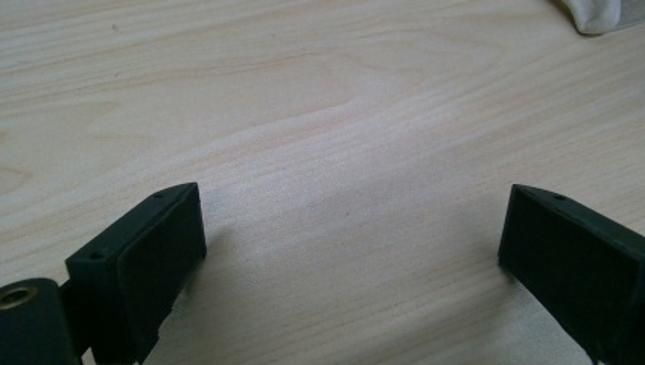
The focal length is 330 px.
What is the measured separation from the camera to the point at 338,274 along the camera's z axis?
0.101 meters

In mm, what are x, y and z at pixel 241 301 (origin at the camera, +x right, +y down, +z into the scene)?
(-24, 35, 98)

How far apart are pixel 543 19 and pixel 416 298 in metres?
0.141

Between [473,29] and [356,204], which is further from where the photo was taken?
[473,29]

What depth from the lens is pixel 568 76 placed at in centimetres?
13.4

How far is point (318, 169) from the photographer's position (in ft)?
0.381

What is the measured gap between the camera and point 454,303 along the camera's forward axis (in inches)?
3.82

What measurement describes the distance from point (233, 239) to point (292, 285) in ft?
0.079

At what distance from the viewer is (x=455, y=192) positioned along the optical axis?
11.2cm

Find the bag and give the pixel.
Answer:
[601,15]

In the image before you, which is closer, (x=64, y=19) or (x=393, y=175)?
(x=393, y=175)

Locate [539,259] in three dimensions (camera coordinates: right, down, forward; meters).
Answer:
(0.048, 0.017, 0.072)

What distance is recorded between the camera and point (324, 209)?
4.32 inches

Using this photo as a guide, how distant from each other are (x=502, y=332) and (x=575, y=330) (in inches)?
1.28

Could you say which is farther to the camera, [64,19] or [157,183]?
[64,19]

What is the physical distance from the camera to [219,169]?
11.6cm

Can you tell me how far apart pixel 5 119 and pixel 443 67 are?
0.569 ft

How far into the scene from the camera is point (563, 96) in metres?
0.130
